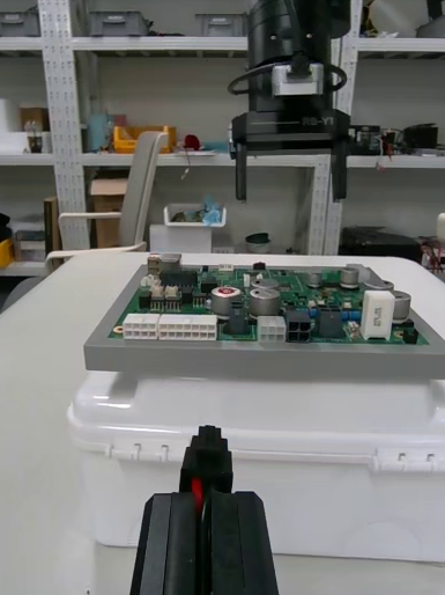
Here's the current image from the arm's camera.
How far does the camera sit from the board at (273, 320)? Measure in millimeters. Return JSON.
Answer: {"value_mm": 250}
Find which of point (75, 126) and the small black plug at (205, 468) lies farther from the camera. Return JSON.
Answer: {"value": "point (75, 126)"}
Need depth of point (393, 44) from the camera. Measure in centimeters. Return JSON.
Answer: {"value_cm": 233.0}
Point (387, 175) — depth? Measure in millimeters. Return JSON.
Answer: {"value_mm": 2917}
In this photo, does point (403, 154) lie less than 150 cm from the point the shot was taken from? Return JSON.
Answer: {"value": false}
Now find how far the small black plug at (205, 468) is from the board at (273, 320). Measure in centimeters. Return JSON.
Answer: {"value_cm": 13.8}
